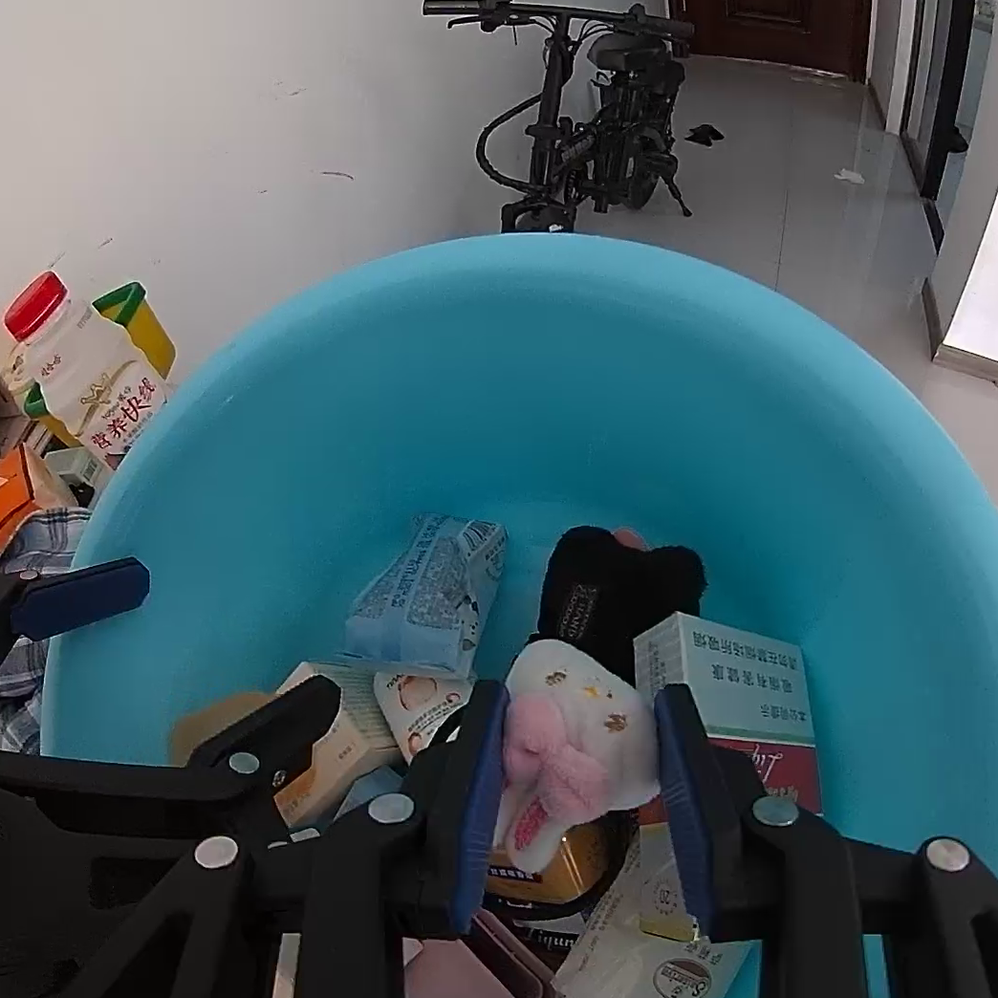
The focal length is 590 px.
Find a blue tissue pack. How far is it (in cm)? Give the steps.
Pixel: (430, 596)
Opposite edges: (377, 576), (487, 612)
Apparent size = √((487 − 377)² + (612 − 576)²) = 116 px
Physical size ≈ 4.1 cm
Depth = focal length × physical size ÷ apparent size = 590 × 4.1 ÷ 116 = 20.9 cm
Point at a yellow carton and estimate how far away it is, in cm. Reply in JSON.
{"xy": [143, 329], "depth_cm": 38.0}
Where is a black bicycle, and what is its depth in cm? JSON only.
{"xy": [588, 128], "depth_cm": 108.5}
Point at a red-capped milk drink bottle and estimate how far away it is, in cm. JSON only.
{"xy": [91, 386], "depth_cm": 22.8}
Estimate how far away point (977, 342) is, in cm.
115.8
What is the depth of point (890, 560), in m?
0.12
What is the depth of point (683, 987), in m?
0.14
